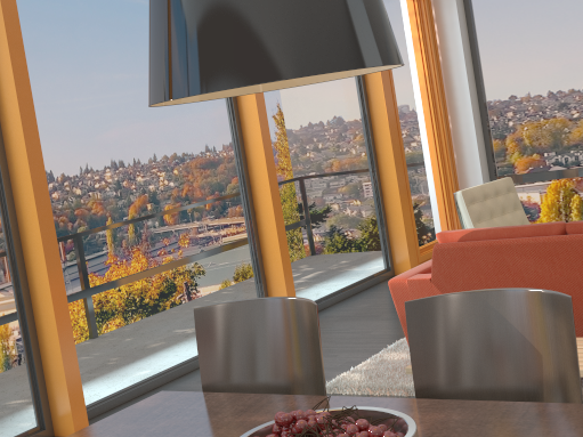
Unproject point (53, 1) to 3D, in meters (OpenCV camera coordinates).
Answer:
(-1.40, -1.28, 5.86)

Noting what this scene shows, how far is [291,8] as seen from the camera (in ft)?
6.40

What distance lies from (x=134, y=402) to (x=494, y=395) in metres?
3.60

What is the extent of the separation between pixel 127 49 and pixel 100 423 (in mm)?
3757

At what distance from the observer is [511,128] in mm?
9830

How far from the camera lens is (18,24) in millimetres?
5368

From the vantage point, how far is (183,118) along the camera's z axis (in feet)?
22.3

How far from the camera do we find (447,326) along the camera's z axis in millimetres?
2889

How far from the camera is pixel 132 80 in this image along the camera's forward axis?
6.39m

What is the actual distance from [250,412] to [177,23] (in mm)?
1324

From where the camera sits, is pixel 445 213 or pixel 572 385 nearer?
pixel 572 385

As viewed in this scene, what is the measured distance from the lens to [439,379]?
2887mm

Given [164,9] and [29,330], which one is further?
[29,330]

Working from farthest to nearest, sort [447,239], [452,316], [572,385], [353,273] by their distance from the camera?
[353,273] → [447,239] → [452,316] → [572,385]

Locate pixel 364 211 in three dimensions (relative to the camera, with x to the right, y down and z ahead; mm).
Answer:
(626, -61, 8750)

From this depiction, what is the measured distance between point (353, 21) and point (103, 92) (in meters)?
4.36

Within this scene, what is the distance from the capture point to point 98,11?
618 cm

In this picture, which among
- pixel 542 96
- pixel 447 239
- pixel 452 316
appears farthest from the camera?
pixel 542 96

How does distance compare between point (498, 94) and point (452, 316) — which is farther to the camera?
point (498, 94)

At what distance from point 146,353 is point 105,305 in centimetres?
47

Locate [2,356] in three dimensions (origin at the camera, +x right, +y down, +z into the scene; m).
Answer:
(-1.54, 0.74, 5.37)

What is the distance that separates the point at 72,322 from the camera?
581 centimetres

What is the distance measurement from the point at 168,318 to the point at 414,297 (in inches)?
77.7
